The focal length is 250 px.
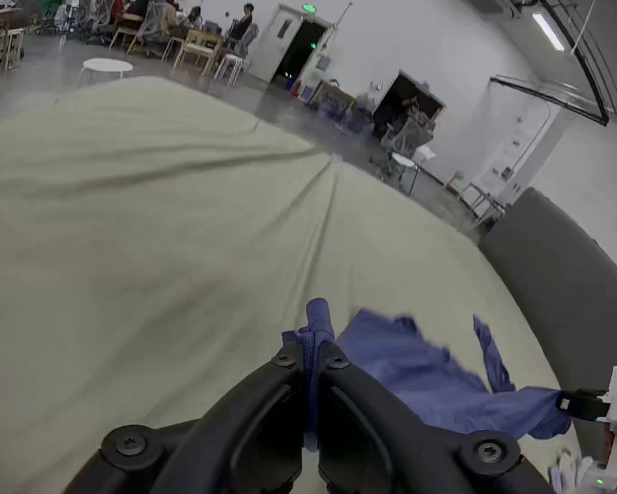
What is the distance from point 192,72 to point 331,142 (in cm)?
265.7

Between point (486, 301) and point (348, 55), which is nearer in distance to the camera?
point (486, 301)

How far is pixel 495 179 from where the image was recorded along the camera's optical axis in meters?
6.051

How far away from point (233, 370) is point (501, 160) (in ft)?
28.634

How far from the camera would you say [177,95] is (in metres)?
0.757

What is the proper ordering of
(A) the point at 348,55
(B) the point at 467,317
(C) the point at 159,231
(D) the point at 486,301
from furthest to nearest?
(A) the point at 348,55
(D) the point at 486,301
(B) the point at 467,317
(C) the point at 159,231

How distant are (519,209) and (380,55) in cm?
606.9

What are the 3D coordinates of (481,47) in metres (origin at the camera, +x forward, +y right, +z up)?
(4.361, 4.784, 5.458)

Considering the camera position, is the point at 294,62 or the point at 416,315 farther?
the point at 294,62

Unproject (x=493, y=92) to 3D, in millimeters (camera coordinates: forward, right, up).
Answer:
(5120, 5432, 4486)

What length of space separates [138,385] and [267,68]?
22.926 ft

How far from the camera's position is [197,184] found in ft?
1.435

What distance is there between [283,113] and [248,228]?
3.890 m

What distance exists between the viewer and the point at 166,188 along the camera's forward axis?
38.8cm

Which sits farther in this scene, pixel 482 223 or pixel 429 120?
pixel 482 223

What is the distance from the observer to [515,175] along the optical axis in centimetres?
542.4

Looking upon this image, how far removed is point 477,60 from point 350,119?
14.218 feet

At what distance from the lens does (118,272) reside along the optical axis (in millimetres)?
246

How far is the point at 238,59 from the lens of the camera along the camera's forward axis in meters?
3.211

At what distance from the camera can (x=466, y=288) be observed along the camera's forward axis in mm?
735

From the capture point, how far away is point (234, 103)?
2885mm

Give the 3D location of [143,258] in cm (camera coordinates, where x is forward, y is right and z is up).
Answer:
(27.8, -21.0, -1.7)

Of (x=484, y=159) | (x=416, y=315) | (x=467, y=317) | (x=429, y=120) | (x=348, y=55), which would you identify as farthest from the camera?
(x=484, y=159)
